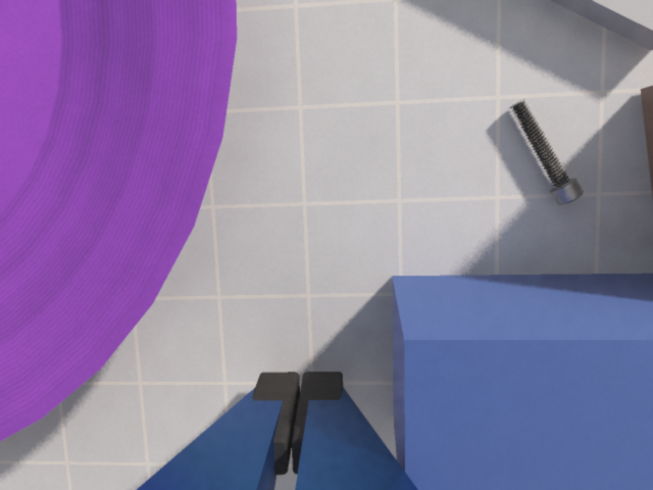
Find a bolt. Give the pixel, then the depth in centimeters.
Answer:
[547,156], 11.8 centimeters

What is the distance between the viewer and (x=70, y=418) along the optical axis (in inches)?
5.64

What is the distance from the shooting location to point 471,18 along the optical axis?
0.393ft

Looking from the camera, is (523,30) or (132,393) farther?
(132,393)

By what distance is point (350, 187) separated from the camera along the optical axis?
128 mm

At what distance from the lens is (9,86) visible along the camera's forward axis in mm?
127

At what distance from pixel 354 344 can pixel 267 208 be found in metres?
0.041

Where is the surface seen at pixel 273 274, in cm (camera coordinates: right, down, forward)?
(-1.3, 0.7, 13.3)

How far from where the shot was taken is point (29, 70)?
0.126 m

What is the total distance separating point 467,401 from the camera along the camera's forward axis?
0.081m

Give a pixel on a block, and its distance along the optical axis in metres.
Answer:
(523,381), 0.080 metres

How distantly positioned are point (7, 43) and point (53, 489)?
12.0 cm

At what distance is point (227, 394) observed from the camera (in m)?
0.138

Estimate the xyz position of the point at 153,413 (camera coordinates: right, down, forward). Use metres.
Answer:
(-0.047, 0.046, 0.141)

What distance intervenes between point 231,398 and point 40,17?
0.106 m

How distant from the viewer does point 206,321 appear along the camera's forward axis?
136mm

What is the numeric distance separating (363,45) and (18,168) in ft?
0.298
